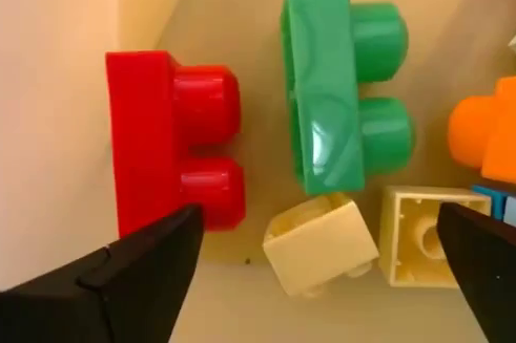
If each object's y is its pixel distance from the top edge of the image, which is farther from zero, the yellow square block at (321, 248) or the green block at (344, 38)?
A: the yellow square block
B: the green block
A
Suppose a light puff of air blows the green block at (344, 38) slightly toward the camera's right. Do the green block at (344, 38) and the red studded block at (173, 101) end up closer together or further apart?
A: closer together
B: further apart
B
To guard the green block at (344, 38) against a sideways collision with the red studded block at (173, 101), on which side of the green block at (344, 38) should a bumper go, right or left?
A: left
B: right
A
